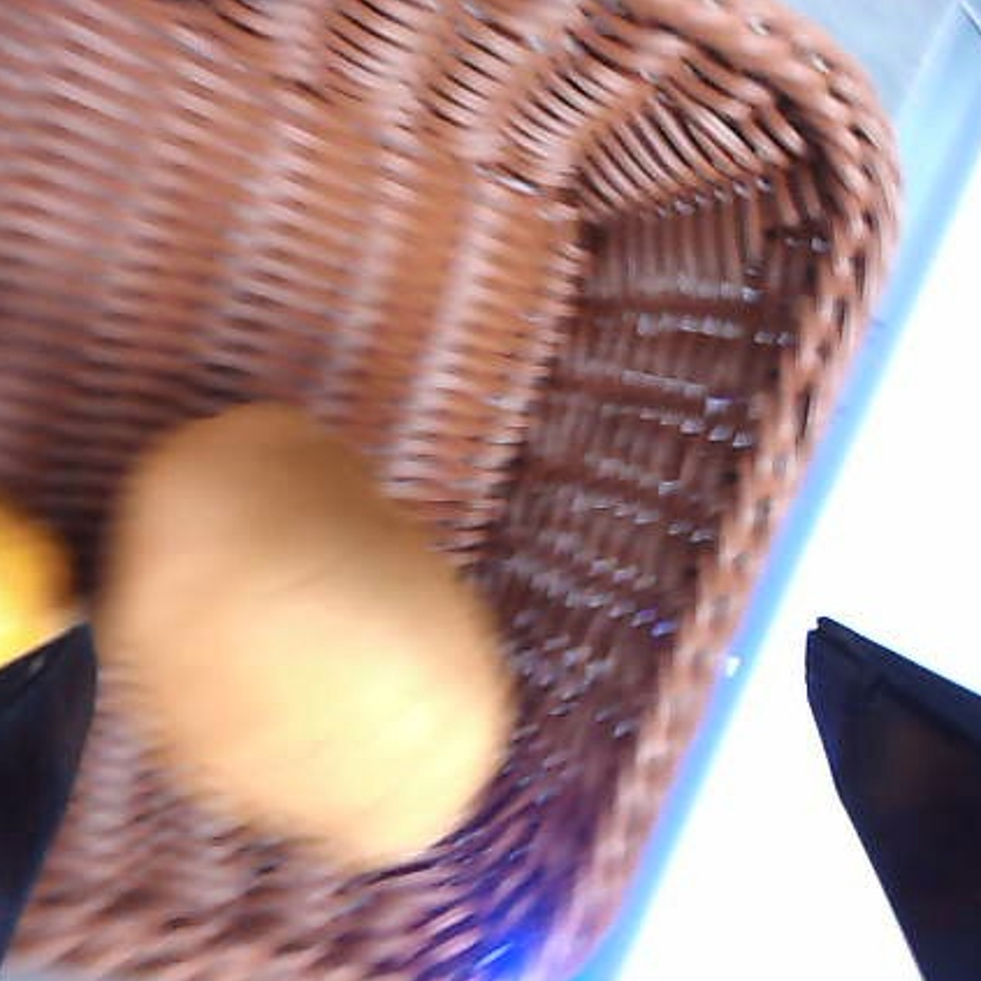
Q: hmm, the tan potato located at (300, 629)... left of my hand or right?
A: For the tan potato located at (300, 629), it's left.
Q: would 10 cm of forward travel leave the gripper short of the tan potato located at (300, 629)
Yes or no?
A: no
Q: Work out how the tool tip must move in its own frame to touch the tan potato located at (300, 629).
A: Go 3.0 cm left, 3.4 cm down and 6.5 cm forward.
